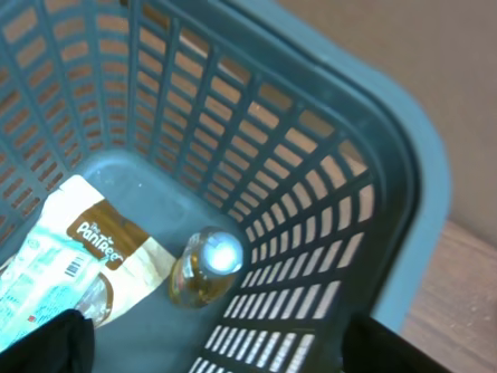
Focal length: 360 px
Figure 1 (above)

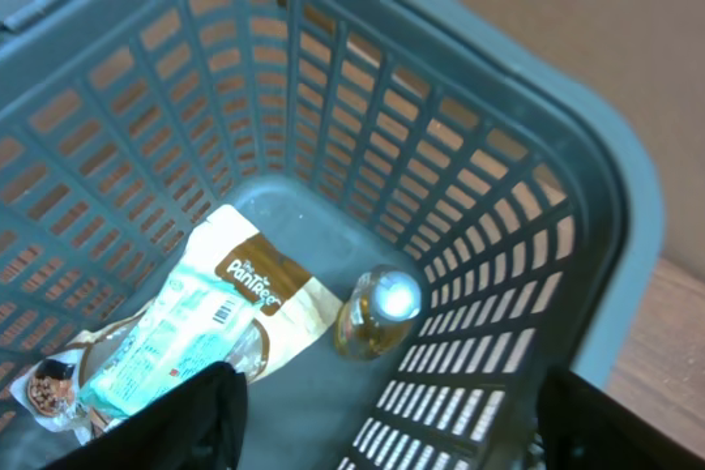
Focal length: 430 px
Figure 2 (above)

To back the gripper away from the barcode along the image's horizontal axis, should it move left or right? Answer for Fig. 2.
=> right
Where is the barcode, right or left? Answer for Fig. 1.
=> left
